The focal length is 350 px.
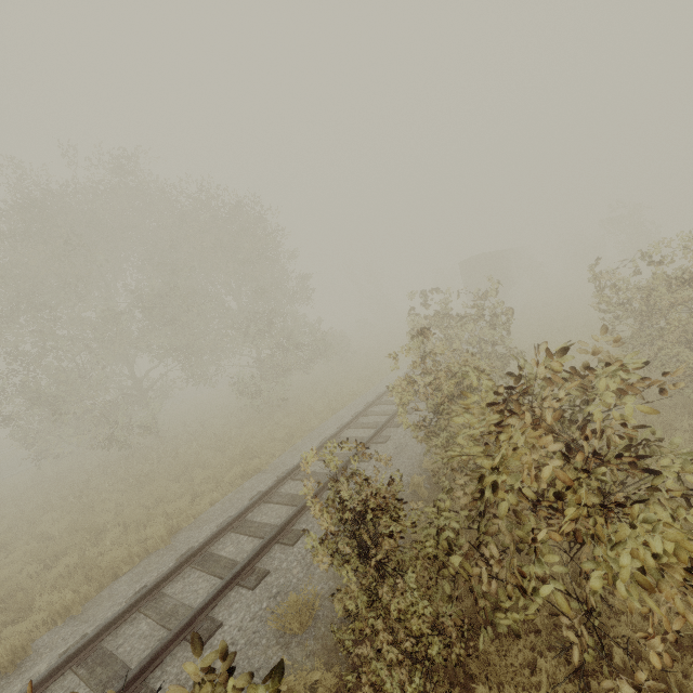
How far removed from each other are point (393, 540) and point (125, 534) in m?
10.2

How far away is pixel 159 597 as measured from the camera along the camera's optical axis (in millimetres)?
6352

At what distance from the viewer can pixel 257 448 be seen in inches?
510

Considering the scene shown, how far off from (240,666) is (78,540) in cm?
782

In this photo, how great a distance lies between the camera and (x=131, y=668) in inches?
199

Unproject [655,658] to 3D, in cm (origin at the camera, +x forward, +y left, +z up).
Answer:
(329, -294, -297)

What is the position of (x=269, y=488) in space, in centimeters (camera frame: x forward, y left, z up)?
(895, 200, -368)

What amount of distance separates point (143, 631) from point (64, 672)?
42.5 inches

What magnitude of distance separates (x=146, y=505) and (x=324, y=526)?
1077cm

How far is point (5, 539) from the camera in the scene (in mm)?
11289

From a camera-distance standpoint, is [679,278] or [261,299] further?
[261,299]

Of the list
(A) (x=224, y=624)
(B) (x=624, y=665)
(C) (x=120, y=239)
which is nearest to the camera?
(B) (x=624, y=665)

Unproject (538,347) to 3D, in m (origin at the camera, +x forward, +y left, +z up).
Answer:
(3.74, -2.07, -0.01)

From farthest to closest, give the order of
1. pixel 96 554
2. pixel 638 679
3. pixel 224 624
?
pixel 96 554 → pixel 224 624 → pixel 638 679

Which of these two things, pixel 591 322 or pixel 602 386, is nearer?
pixel 602 386

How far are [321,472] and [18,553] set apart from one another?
360 inches

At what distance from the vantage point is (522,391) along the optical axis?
13.1 feet

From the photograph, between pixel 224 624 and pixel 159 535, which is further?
pixel 159 535

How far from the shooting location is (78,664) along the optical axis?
537cm

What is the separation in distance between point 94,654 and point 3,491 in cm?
1714

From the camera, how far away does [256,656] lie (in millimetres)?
4922

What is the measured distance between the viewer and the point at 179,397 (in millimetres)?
32344

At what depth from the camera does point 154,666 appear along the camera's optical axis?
4949 mm
